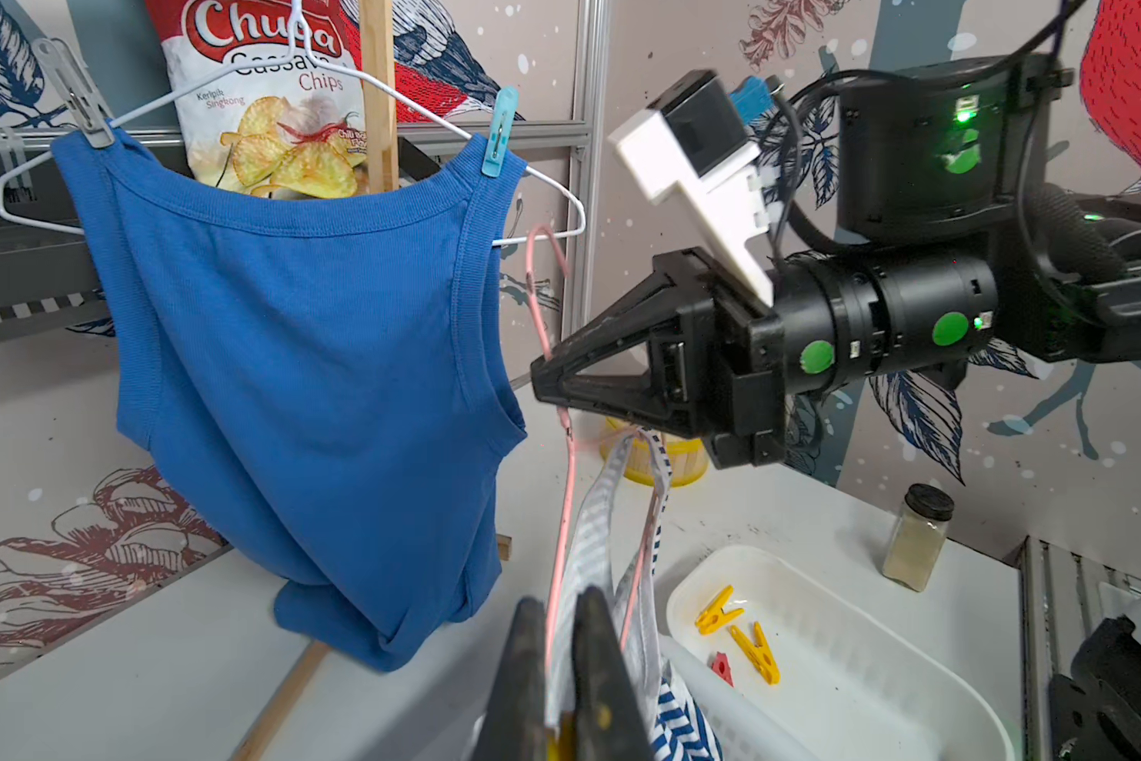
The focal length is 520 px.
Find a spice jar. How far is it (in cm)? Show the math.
Pixel: (919, 535)
Edges: (902, 584), (935, 487)
Span in the image = √((935 − 902)² + (584 − 487)²) = 102 px
True span ≈ 11.3 cm
Distance from the camera = focal length × true span / span in the image = 520 × 11.3 / 102 = 57.6 cm
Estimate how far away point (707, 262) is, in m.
0.254
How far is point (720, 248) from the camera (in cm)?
21.6
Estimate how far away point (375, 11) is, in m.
0.402
